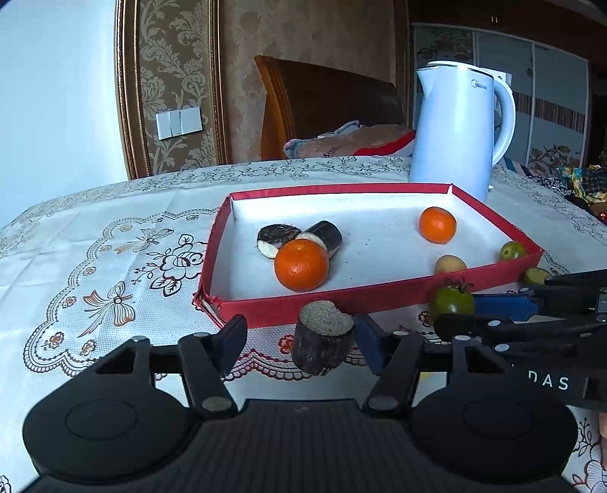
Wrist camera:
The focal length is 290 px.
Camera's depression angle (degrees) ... 31
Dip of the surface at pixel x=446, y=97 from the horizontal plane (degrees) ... 89
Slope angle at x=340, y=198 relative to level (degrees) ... 72
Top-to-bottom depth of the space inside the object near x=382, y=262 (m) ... 0.03
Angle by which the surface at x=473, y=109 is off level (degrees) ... 89
